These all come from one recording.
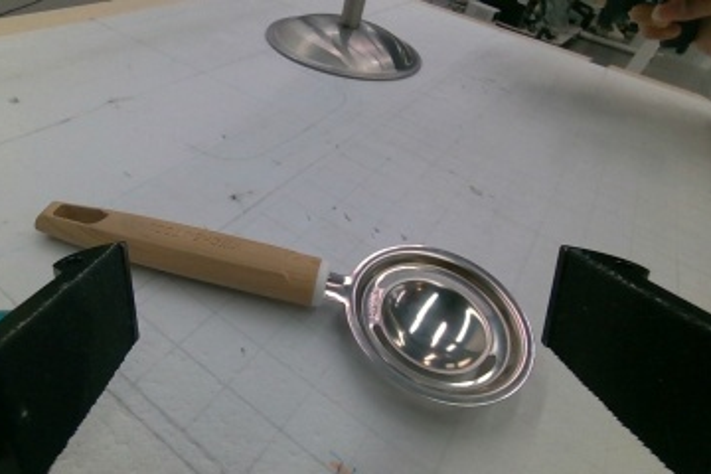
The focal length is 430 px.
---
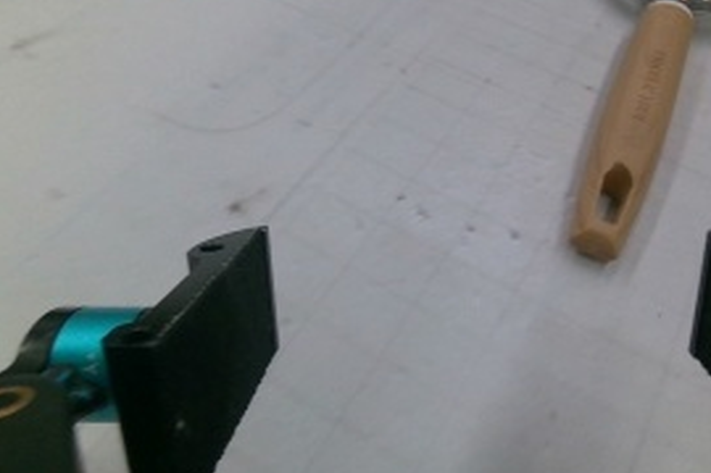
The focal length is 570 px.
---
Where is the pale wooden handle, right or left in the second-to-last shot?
left
